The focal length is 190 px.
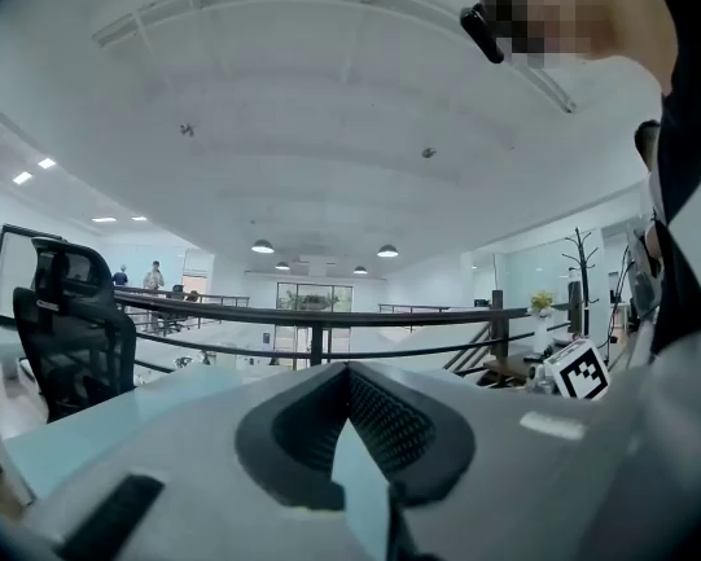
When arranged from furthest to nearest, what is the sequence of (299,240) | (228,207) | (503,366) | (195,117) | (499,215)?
(299,240) > (228,207) > (499,215) > (195,117) > (503,366)

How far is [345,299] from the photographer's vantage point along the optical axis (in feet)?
19.62

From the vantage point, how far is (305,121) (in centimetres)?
234.5

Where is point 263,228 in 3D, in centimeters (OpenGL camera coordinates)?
(-250.1, 148.4, -522.1)

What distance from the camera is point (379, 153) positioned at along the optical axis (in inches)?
119.47

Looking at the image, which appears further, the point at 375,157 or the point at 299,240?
the point at 299,240

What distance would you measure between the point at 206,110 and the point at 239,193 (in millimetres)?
2332

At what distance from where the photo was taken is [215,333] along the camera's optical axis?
13.888 feet

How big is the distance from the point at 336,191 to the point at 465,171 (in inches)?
109.93

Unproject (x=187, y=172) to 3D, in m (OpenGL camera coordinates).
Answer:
(-3.076, 1.998, -2.708)

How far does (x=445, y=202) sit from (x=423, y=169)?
1398mm

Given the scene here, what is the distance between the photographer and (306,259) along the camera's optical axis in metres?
5.85

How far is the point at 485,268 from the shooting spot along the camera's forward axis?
15.657 feet

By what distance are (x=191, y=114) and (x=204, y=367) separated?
347.9 centimetres

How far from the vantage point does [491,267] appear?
463.1cm

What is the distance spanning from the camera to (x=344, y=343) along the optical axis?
809.5 centimetres

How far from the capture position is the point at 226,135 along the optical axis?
2381mm

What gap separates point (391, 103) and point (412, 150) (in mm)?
1030

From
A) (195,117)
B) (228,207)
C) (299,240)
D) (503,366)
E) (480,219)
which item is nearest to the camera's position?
(503,366)

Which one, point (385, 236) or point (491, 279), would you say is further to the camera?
point (385, 236)

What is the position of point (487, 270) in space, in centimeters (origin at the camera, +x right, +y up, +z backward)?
(371.6, 24.2, -471.0)

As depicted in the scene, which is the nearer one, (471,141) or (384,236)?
(471,141)

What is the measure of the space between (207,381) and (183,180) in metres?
4.04
